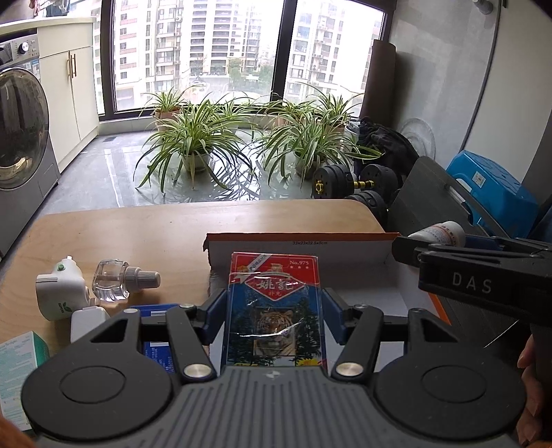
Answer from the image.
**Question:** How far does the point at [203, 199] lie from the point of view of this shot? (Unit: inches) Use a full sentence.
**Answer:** Seen from the camera, the point at [203, 199] lies at a depth of 40.1 inches.

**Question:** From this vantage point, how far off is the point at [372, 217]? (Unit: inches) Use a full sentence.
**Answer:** From where the picture was taken, the point at [372, 217] is about 15.3 inches away.

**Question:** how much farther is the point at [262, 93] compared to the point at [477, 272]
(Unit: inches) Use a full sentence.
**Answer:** The depth gap between the point at [477, 272] and the farther point at [262, 93] is 59.0 inches.

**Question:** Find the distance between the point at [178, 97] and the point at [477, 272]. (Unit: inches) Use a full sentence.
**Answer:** Between the point at [178, 97] and the point at [477, 272], the distance is 63.8 inches.

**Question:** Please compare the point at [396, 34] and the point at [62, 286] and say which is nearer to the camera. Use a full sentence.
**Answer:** When the point at [396, 34] and the point at [62, 286] are compared by distance to the camera, the closer is the point at [62, 286].

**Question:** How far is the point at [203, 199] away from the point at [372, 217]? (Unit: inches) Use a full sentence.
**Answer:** Taking depth into account, the point at [203, 199] and the point at [372, 217] are 30.8 inches apart.

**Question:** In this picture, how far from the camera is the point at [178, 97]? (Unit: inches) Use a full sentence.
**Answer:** Looking through the camera, the point at [178, 97] is about 51.3 inches away.

